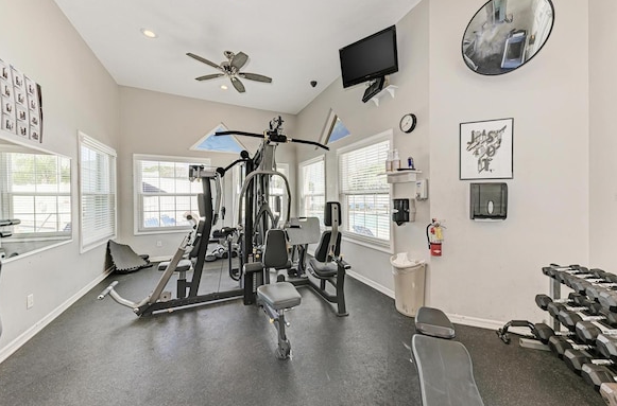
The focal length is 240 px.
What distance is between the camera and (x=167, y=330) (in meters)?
2.58

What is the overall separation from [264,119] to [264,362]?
17.5ft

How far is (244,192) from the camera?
310cm

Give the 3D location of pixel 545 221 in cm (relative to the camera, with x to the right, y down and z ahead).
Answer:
(219, 16, 221)

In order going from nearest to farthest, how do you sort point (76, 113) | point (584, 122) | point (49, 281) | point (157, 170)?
1. point (584, 122)
2. point (49, 281)
3. point (76, 113)
4. point (157, 170)

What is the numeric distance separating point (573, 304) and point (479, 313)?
0.81 metres

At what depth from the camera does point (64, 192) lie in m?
3.01

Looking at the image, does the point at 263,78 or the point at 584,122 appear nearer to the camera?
the point at 584,122

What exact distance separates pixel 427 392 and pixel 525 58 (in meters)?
2.82

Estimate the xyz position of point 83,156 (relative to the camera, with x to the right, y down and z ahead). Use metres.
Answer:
(-3.19, -0.67, 3.52)

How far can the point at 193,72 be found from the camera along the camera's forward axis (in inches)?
170

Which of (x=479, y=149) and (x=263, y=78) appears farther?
(x=263, y=78)

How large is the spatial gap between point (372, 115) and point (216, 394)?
11.8ft

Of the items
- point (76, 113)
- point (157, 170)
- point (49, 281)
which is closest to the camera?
point (49, 281)

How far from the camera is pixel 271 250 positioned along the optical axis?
9.01 feet

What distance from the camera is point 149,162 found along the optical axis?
5.20m

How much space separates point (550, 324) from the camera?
2232 millimetres

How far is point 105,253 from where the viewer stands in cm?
438

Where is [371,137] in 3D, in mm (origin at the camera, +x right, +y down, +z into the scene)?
(944, -990, 3590)

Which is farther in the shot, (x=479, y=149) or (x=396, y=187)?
(x=396, y=187)

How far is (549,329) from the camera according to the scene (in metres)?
2.01

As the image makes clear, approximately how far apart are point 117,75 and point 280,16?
3553 millimetres

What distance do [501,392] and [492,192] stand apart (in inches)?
63.3
